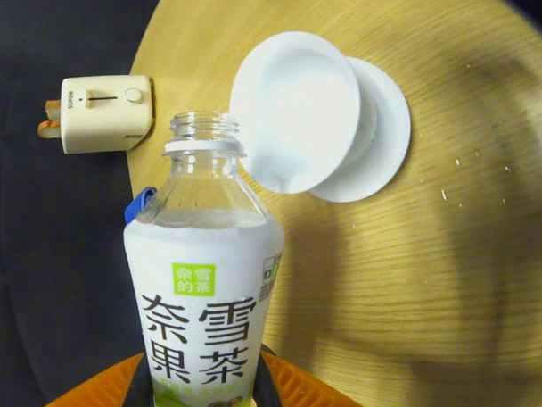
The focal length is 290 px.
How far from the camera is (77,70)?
59.3 centimetres

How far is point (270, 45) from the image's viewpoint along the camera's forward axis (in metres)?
0.147

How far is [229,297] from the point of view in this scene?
91mm

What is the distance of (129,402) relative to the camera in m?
0.077

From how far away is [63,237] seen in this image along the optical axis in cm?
50.5

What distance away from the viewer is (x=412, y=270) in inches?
6.38

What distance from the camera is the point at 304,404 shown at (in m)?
0.089

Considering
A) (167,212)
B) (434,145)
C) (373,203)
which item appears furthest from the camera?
(373,203)

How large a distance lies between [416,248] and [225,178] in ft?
0.419

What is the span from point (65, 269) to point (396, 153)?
63.1 centimetres

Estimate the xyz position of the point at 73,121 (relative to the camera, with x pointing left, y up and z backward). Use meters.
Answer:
(0.309, 0.169, -0.372)

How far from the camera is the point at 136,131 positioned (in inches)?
17.99

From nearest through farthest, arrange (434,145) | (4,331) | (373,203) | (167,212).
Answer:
(167,212) → (434,145) → (373,203) → (4,331)

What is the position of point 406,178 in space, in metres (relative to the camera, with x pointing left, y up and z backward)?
(-0.085, 0.020, -0.163)

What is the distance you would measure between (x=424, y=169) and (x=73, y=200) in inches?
26.87

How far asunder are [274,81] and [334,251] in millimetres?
140

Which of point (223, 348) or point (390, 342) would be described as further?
point (390, 342)

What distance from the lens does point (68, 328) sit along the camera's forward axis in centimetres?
42.4

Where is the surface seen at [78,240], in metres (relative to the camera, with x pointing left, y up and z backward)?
(0.426, -0.084, -0.525)

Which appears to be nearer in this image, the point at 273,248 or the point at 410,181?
the point at 273,248

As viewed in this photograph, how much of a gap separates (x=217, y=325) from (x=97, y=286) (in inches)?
22.34

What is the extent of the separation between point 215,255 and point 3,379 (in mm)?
645

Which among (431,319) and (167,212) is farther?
(431,319)
